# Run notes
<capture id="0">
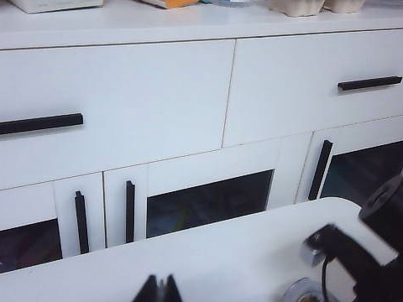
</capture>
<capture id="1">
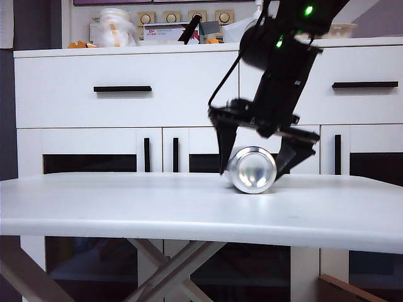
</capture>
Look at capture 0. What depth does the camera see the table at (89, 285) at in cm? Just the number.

53.9

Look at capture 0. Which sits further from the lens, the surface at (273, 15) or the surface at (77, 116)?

surface at (273, 15)

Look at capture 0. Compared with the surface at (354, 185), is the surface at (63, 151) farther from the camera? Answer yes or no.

no

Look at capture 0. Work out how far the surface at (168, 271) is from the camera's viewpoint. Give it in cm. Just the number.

57.3

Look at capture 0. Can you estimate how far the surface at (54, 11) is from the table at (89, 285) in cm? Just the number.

37.6

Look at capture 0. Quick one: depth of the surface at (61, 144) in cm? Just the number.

51.7

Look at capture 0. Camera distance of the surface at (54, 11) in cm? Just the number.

50.1

